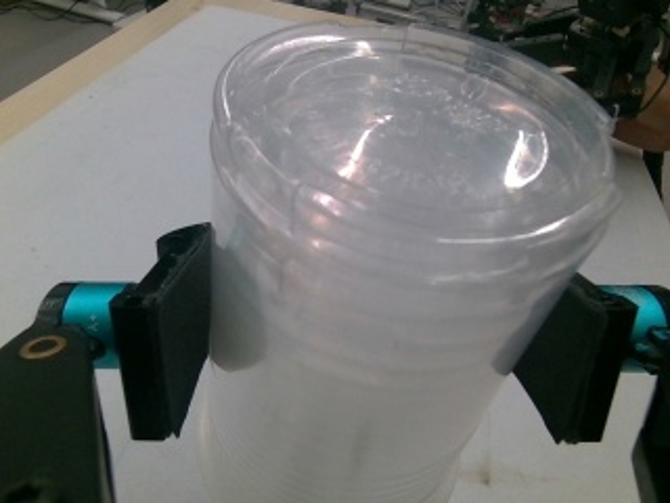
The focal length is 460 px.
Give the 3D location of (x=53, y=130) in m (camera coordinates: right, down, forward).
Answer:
(-0.223, -0.095, 0.346)

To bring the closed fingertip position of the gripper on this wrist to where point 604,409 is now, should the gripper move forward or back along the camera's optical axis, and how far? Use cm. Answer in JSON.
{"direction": "back", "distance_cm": 3.3}

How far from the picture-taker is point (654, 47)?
345 mm

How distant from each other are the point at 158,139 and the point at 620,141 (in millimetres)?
446

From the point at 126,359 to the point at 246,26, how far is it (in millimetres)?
557

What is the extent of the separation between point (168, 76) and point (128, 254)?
237mm

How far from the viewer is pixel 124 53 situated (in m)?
0.482

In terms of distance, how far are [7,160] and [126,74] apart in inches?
6.06

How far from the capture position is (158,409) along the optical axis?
7.4cm

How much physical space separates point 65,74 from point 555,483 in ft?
1.719

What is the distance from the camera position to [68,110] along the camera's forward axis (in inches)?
14.49

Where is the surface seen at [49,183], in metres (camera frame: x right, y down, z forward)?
(-0.199, -0.047, 0.305)

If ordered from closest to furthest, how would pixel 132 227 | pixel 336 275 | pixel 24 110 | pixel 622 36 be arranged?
pixel 336 275, pixel 132 227, pixel 622 36, pixel 24 110

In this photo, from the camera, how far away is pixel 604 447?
23.2 cm

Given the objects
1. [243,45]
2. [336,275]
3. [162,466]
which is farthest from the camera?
[243,45]

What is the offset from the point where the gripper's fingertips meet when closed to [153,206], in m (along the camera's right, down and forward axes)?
(-0.127, -0.038, 0.190)

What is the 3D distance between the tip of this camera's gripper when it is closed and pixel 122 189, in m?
0.253

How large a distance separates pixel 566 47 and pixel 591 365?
0.378 meters

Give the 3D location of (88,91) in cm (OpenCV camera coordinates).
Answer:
(-22.0, -14.4, 39.3)

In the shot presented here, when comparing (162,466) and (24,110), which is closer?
(162,466)

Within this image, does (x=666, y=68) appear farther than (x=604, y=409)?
Yes

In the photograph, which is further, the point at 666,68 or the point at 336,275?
the point at 666,68

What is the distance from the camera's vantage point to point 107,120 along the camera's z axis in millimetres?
365

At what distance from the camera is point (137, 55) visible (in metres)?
0.452

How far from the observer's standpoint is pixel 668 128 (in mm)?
399

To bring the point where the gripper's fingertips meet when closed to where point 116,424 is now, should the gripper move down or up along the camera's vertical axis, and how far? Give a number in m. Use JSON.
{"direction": "down", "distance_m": 0.072}

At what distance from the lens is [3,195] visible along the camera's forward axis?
29.0 centimetres
